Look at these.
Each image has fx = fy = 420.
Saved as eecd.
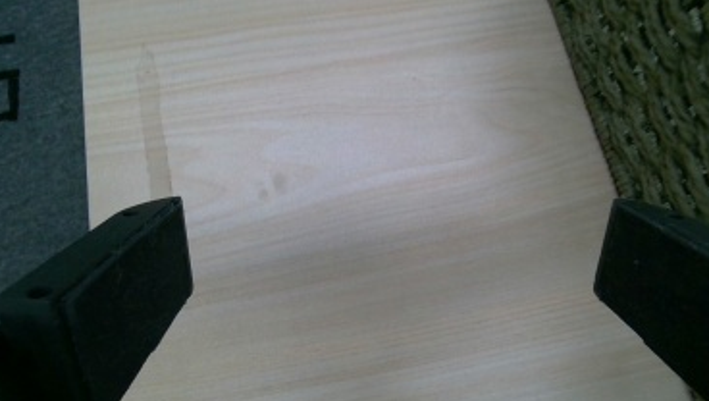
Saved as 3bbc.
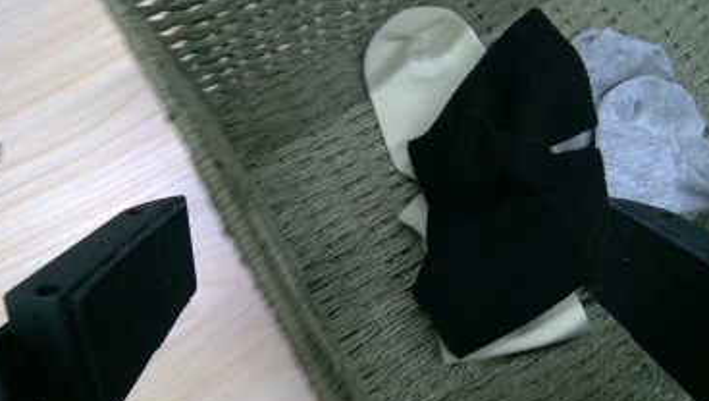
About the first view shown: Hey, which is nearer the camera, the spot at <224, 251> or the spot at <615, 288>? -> The spot at <615, 288>
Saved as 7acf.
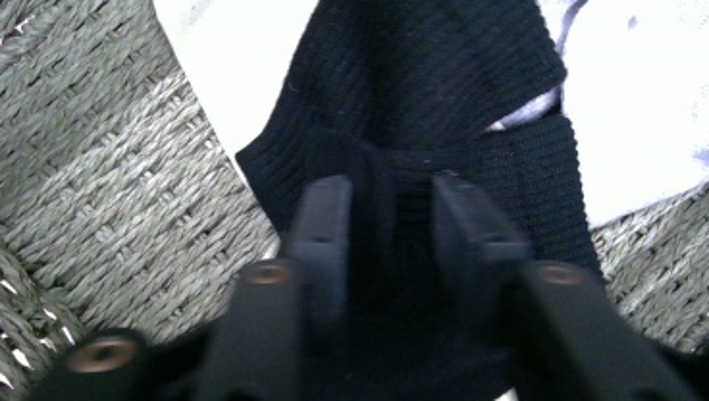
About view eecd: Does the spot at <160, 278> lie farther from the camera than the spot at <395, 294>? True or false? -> False
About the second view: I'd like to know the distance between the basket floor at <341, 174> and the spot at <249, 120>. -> 0.066m
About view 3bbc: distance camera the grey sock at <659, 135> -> 0.225m
